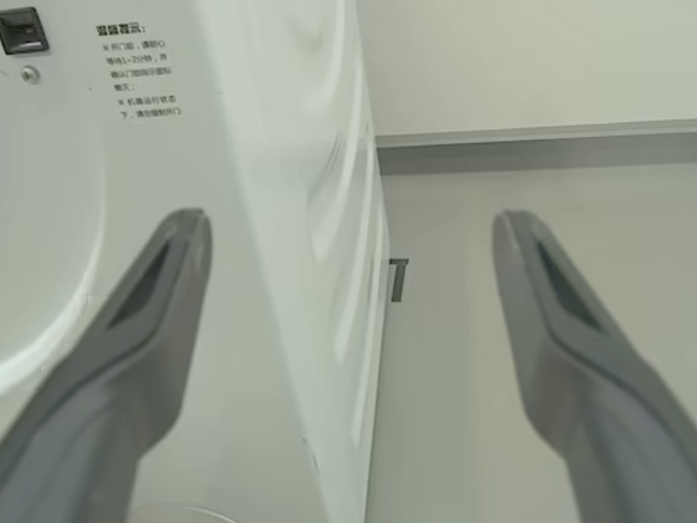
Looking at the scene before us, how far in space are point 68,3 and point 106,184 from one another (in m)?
0.08

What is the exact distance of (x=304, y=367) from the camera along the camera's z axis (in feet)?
1.30

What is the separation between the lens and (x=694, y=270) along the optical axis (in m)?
0.75

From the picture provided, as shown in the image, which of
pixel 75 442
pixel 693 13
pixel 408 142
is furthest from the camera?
pixel 408 142

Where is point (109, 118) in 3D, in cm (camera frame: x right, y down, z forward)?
(-9.8, -5.9, 29.2)

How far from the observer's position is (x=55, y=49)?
0.29m

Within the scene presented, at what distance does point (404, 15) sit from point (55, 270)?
0.58 meters

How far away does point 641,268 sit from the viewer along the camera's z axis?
0.77 meters

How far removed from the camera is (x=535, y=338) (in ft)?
0.29

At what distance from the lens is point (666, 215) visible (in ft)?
2.72

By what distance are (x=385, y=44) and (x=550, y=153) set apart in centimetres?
28.0

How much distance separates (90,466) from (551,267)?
5.7 cm

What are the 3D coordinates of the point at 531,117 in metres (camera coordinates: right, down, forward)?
(0.225, -0.177, 0.884)

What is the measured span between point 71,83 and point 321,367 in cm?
22.1

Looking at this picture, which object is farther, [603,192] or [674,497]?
[603,192]

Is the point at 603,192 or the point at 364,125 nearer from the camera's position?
the point at 364,125

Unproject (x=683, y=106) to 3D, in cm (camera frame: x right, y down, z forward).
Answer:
(39.7, -18.3, 85.5)

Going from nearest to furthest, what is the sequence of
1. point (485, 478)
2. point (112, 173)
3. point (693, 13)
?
1. point (112, 173)
2. point (485, 478)
3. point (693, 13)

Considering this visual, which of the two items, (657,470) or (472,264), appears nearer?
(657,470)

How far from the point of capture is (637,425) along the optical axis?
0.07 meters

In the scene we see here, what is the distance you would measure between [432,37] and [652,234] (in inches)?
12.97

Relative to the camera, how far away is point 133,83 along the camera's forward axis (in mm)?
282

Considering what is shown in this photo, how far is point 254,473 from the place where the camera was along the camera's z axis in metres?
0.43
